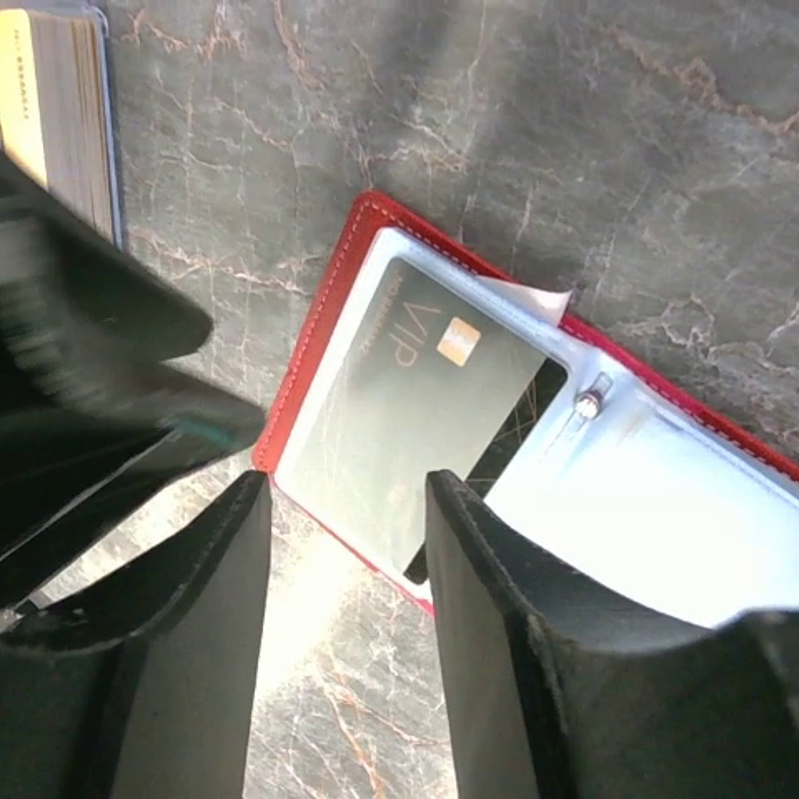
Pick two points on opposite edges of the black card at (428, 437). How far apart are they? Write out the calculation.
Actual span ≈ 5.3 cm
Endpoints: (336, 374), (491, 481)
Span in pixels = √((491 − 336)² + (481 − 374)²) = 188 px
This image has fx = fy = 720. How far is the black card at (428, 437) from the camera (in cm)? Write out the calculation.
Distance = focal length × actual span / span in pixels = 720 × 5.3 / 188 = 20.3 cm
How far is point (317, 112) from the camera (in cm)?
19.6
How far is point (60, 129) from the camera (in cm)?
22.3
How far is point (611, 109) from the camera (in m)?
0.157
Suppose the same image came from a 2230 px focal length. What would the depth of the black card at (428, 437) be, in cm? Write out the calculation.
Distance = focal length × actual span / span in pixels = 2230 × 5.3 / 188 = 62.9 cm
